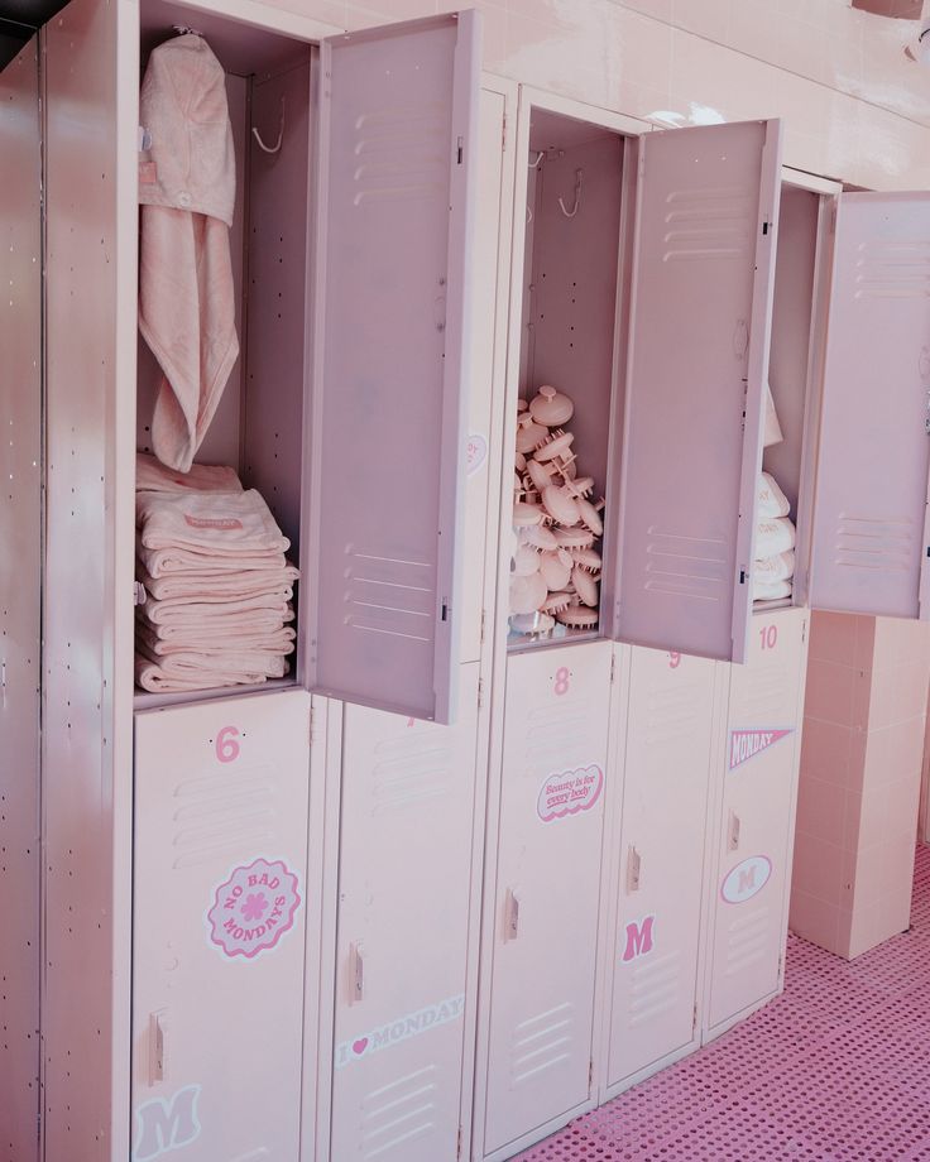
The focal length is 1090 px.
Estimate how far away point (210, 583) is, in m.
2.168
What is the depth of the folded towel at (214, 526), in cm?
218.9
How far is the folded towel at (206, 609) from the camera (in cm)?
216.0
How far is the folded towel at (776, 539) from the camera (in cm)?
331.6
